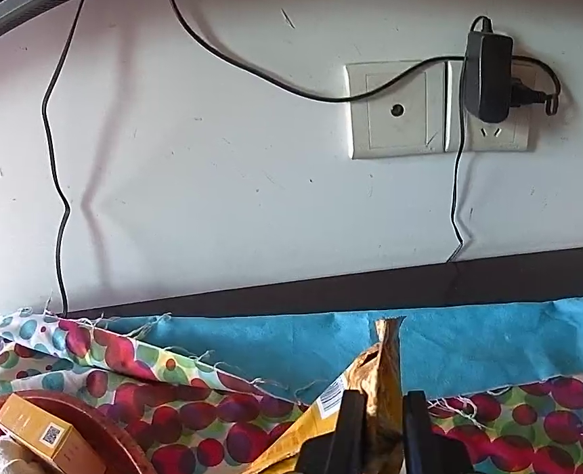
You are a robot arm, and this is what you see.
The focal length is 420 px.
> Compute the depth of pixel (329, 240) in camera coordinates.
15.8 inches
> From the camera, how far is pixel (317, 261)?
16.2 inches
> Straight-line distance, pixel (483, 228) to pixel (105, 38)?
16.0 inches
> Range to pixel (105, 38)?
12.1 inches
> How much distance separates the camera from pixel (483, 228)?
15.5 inches
